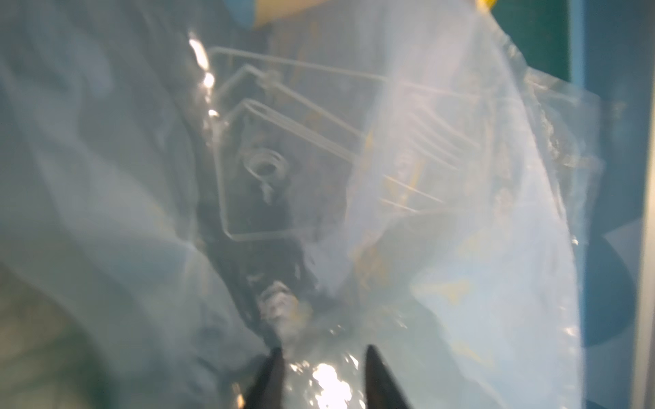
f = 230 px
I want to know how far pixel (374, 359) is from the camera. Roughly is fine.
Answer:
9 cm
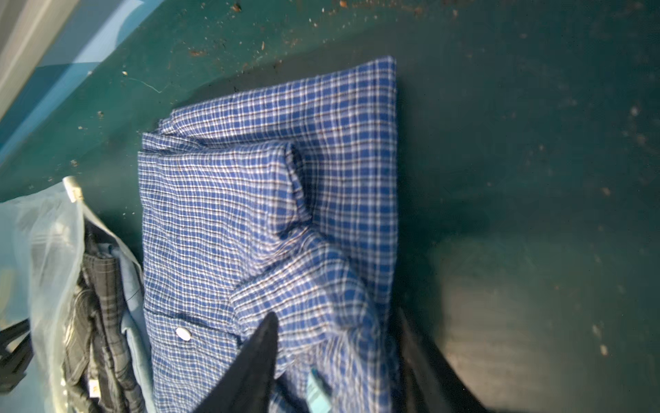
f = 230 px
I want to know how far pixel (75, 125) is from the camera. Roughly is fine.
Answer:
28 cm
